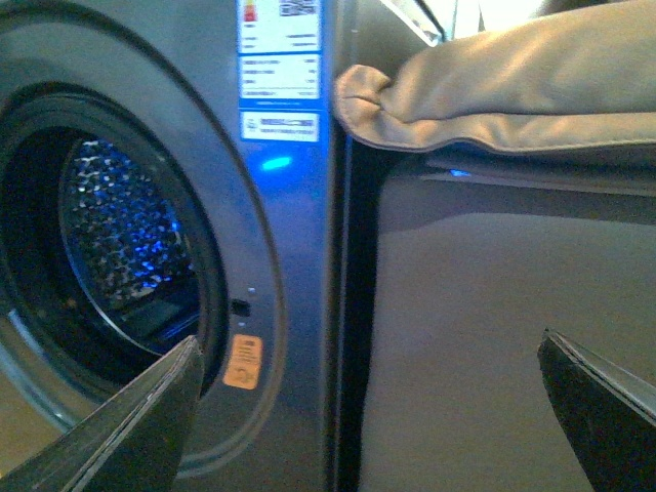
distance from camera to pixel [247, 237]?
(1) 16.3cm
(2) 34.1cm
2

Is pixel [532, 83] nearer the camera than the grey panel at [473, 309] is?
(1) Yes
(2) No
1

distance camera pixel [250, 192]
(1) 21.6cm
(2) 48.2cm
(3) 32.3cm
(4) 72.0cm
3

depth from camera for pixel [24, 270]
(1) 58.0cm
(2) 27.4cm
1

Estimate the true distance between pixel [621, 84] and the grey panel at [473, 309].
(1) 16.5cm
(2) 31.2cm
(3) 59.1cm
1

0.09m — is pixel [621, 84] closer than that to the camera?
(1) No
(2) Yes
1

